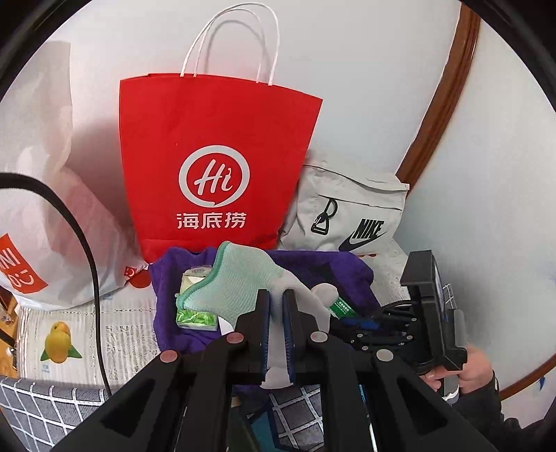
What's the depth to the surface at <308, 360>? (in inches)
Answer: 2.7 in
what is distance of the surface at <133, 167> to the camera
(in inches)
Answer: 7.5 in
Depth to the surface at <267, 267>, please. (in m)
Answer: 0.149 m
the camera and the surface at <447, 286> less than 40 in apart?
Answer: Yes
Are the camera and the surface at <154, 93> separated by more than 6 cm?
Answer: Yes
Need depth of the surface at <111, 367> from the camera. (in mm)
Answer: 174 mm
